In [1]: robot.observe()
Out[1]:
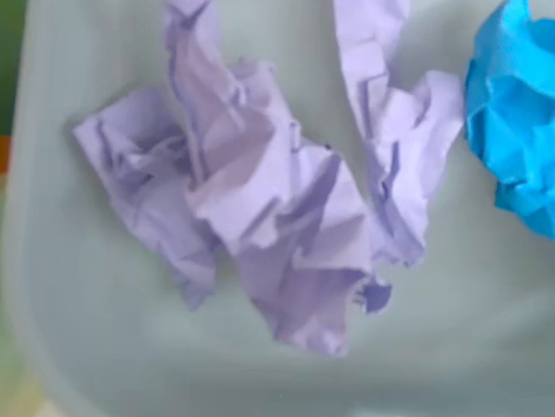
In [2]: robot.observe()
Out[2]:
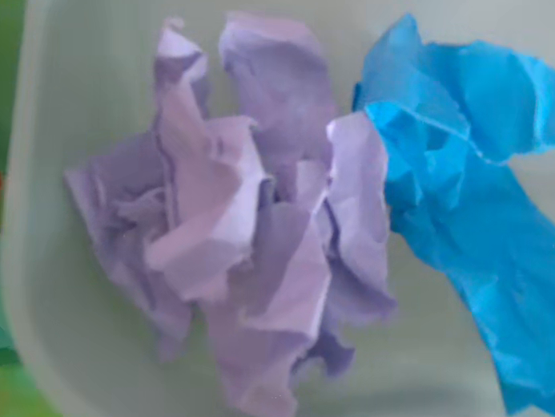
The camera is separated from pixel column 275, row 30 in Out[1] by 121 millimeters.
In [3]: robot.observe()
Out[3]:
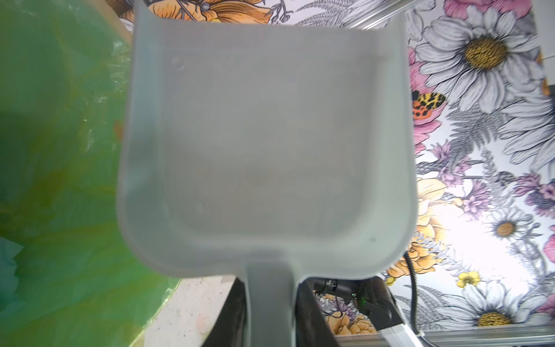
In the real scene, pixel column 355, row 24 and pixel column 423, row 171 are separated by 473 millimeters, point to point.
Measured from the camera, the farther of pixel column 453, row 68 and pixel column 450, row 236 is pixel column 450, row 236.
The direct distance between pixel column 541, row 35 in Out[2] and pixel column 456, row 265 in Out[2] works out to 41 millimeters.
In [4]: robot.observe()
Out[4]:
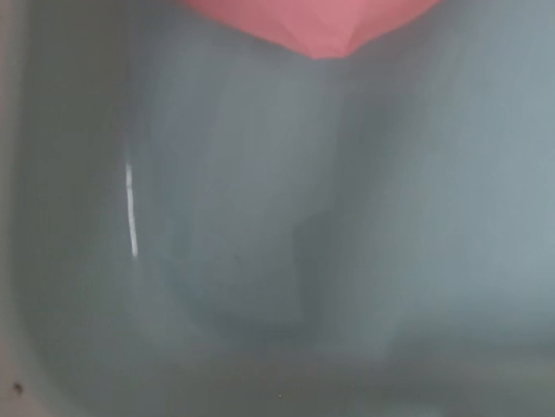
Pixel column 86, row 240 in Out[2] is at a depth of 104 millimeters.
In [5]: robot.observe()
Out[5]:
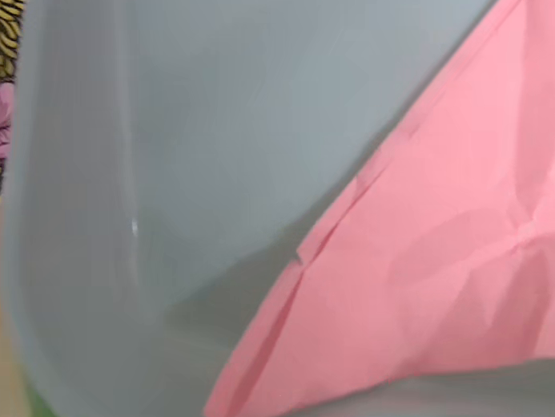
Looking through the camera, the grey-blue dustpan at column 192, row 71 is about 112 millimeters away.
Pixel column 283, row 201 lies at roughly 107 millimeters from the camera.
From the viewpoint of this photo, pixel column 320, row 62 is 105 millimeters away.
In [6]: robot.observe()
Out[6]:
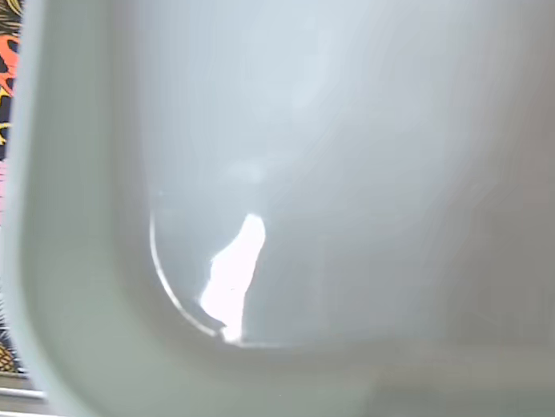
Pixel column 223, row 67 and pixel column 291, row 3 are 15 millimeters apart.
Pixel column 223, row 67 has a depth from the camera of 97 millimeters.
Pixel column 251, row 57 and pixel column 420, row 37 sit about 29 millimeters from each other.
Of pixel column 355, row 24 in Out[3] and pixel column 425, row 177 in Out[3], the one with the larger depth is pixel column 425, row 177 in Out[3].
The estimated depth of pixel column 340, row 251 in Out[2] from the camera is 94 millimeters.
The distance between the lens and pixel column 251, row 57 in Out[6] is 96 millimeters.
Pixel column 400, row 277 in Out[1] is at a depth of 112 millimeters.
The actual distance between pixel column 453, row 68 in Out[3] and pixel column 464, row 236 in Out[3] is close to 493 millimeters.
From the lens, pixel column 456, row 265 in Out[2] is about 89 millimeters away.
